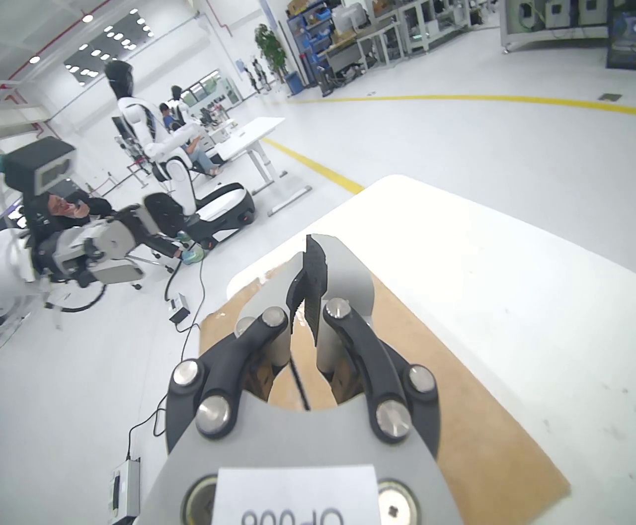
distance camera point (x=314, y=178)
Around 2.356m.

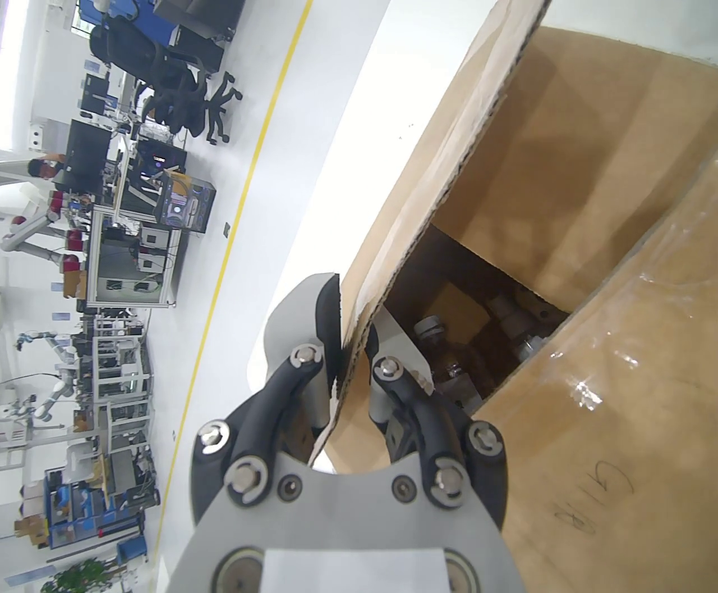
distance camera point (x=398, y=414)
Around 0.081m.

